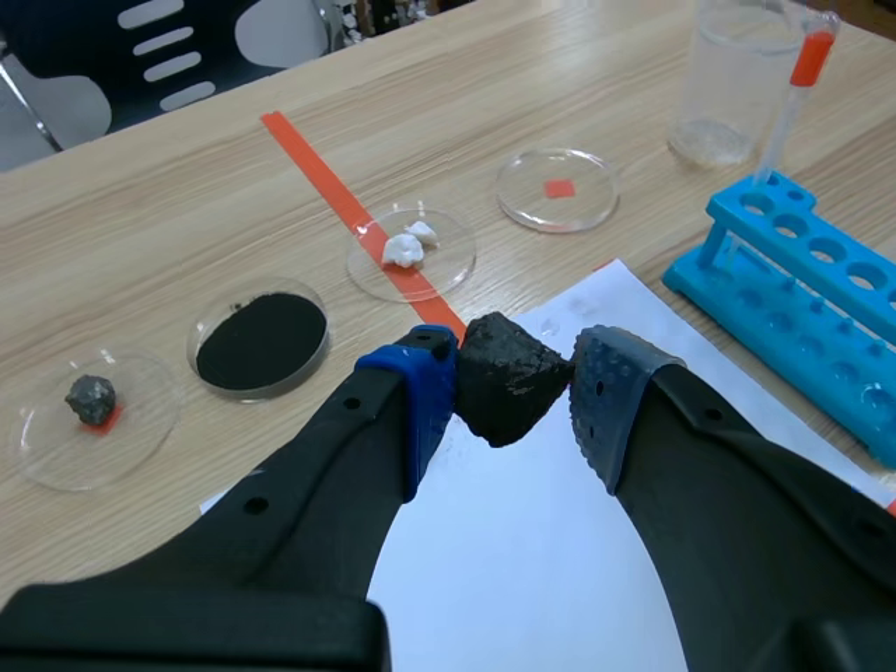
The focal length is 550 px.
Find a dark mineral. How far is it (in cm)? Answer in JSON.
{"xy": [511, 377], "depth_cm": 13.8}
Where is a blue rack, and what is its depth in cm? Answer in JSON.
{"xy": [791, 294], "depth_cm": 33.5}
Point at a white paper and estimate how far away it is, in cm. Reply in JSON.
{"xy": [514, 567], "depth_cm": 26.8}
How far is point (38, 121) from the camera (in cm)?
90.0
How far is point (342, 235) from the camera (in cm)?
40.8
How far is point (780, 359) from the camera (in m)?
0.315
